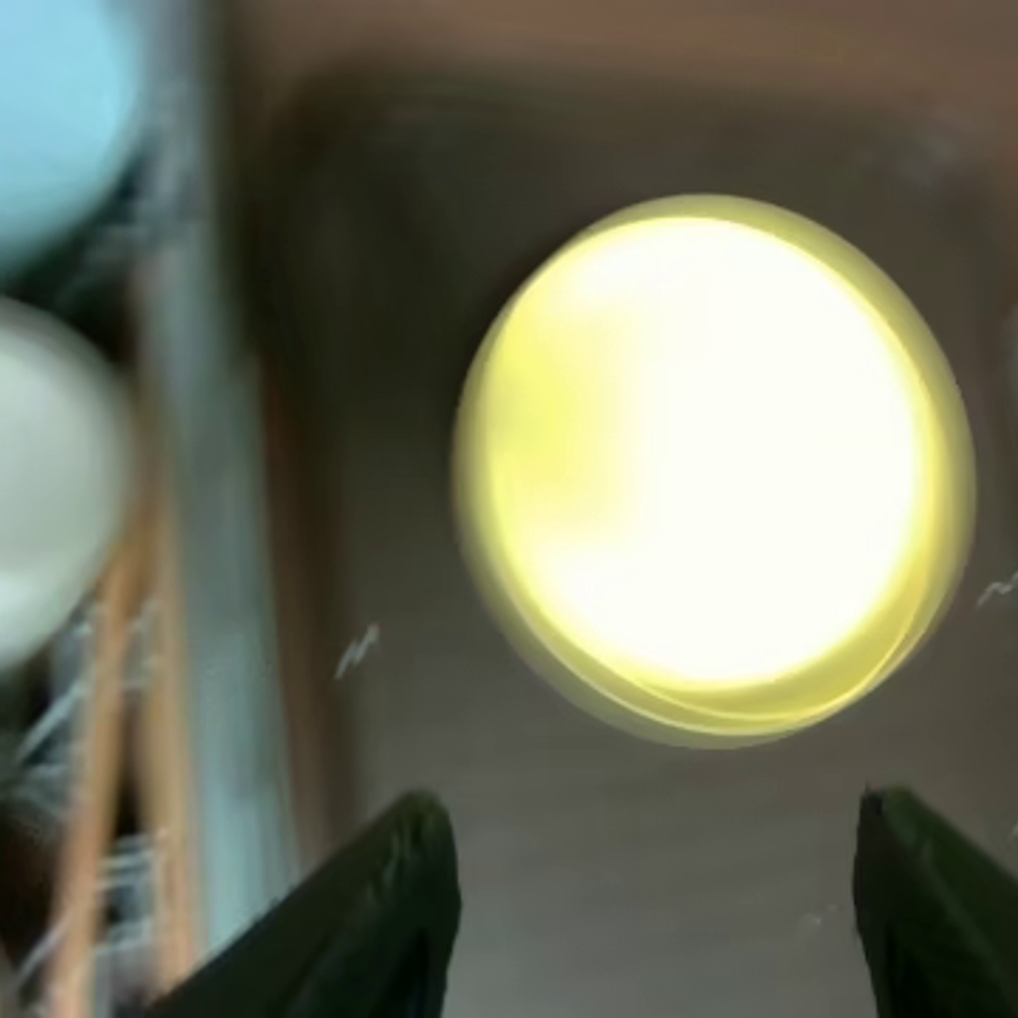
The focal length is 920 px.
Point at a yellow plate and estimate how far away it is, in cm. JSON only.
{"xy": [716, 448], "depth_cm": 34.5}
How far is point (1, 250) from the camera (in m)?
0.211
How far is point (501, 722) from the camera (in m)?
0.297
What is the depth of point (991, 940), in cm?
6.3
